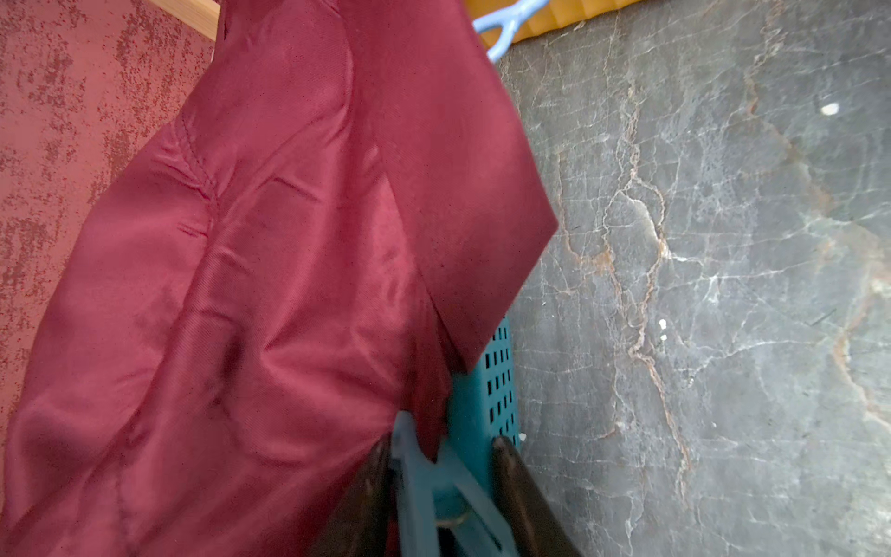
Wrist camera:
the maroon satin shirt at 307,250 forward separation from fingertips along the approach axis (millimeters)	36
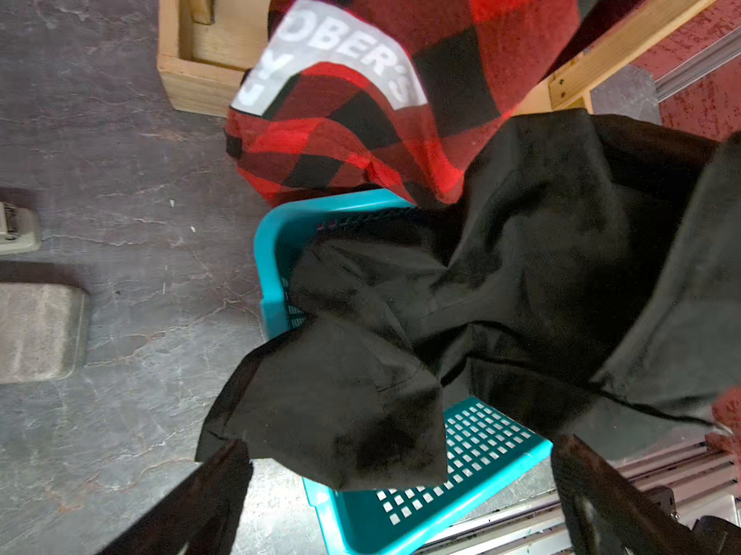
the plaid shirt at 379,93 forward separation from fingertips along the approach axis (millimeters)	129
